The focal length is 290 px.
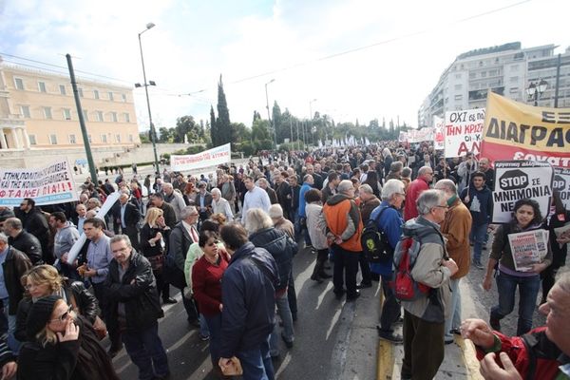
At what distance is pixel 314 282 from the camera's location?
17.9 ft

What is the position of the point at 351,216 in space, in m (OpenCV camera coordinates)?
(1.00, 0.39, 4.40)

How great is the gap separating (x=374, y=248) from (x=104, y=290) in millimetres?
3145

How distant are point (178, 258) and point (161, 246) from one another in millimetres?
840

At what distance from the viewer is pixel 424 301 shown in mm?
2613

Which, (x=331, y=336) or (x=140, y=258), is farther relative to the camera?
(x=331, y=336)

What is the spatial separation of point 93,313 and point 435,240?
3317 millimetres

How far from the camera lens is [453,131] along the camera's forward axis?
7.53 m

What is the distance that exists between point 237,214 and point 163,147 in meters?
53.3

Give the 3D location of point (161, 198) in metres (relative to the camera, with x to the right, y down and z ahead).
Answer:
(-2.45, 0.16, 5.81)

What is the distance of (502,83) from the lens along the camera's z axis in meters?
74.5

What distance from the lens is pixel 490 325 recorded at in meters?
3.58

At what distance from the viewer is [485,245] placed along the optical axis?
643cm

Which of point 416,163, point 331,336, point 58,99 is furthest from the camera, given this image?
point 58,99

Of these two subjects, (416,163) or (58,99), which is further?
(58,99)

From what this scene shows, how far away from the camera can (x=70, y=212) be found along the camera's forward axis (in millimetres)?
8922

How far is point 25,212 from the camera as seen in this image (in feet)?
20.9

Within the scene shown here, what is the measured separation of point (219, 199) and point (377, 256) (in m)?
4.32

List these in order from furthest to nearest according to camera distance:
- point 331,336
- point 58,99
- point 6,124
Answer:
1. point 58,99
2. point 6,124
3. point 331,336

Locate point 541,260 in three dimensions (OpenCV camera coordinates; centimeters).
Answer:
(272, 75, 312)

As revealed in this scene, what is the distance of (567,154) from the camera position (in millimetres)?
4039

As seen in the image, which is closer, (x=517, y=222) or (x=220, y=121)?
(x=517, y=222)

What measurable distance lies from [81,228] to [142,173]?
35.8m
